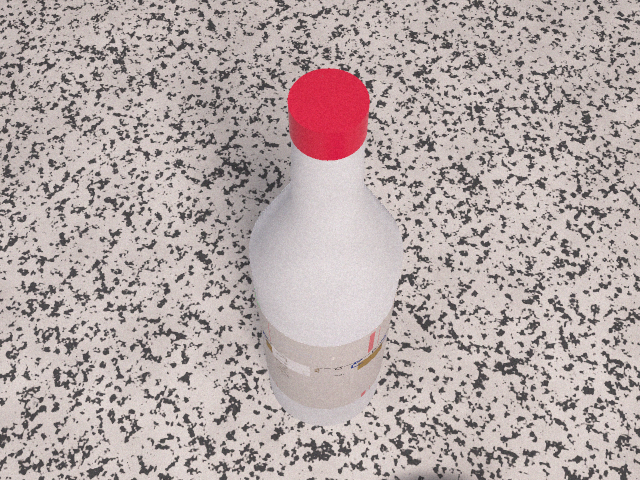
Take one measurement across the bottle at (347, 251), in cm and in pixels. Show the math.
Real span ≈ 7.3 cm
Opposite edges: (252, 232), (401, 262)
Apparent span = √((401 − 252)² + (262 − 232)²) = 152 px
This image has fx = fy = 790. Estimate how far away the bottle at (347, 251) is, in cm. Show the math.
Depth = focal length × real span ÷ apparent span = 790 × 7.3 ÷ 152 = 37.9 cm
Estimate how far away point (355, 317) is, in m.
0.38
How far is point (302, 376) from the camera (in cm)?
45.2
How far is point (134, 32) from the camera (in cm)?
70.3
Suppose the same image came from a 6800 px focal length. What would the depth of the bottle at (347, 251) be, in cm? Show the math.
Depth = focal length × real span ÷ apparent span = 6800 × 7.3 ÷ 152 = 326.6 cm
